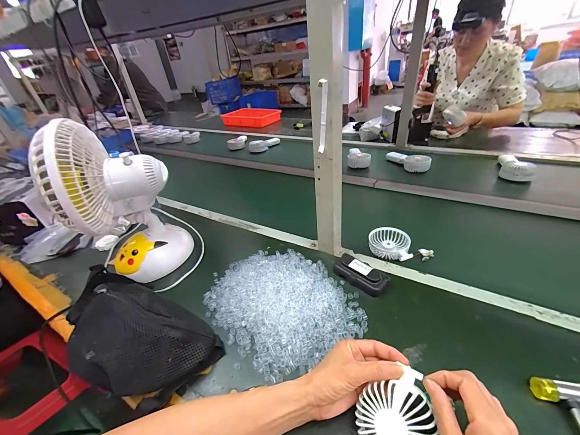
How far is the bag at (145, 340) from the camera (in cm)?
43.9
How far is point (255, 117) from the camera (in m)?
1.69
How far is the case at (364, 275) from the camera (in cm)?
50.9
